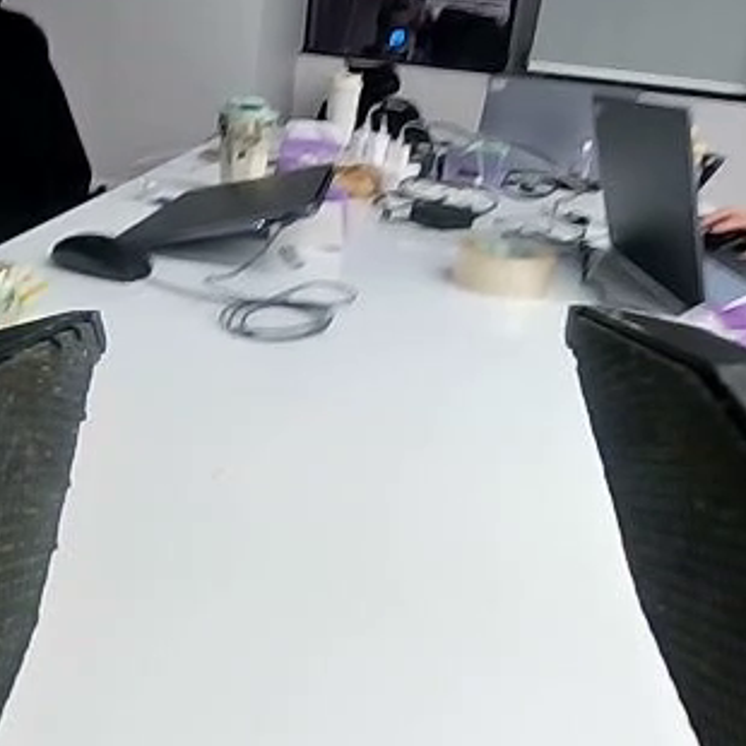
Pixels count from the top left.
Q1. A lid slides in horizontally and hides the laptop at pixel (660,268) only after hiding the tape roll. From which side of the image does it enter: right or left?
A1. Left.

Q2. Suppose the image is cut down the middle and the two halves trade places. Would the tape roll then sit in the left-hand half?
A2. Yes.

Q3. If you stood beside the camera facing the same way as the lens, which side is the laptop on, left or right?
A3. Right.

